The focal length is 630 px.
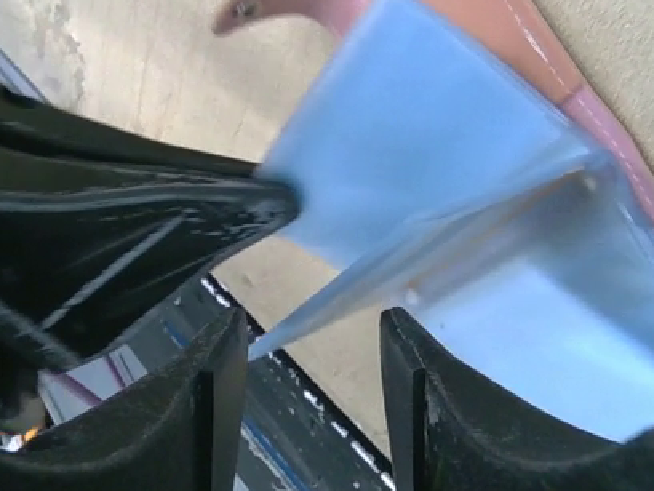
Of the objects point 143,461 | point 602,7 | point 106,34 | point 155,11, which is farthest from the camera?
point 106,34

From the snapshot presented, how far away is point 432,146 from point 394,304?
0.074 m

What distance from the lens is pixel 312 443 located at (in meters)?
0.295

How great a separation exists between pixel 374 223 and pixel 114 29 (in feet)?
0.740

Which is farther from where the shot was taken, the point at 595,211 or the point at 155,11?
the point at 155,11

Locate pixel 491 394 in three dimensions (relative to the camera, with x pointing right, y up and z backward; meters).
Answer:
(0.024, -0.022, -0.092)

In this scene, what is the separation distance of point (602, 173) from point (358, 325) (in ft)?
0.394

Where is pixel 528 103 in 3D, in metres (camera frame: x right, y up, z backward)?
(0.048, 0.034, -0.151)

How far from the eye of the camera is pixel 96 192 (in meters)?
0.152

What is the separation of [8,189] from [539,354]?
0.144 m

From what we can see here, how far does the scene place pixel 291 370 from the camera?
0.293 metres

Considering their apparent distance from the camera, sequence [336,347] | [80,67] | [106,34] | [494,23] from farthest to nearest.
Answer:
[80,67] → [106,34] → [336,347] → [494,23]

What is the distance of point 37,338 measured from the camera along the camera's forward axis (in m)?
0.164

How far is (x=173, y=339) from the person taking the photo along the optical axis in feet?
1.294

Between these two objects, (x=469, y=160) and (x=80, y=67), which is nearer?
(x=469, y=160)

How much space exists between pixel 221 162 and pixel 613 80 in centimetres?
10.3

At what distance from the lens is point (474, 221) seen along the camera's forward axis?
0.175m

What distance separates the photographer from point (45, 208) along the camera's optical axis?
144 mm

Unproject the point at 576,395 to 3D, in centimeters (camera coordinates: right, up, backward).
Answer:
(6.8, -4.1, -17.2)

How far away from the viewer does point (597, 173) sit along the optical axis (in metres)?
0.149

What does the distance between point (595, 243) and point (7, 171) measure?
14.0cm

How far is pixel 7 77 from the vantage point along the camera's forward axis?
508 mm

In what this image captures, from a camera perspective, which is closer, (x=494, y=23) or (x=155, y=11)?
(x=494, y=23)
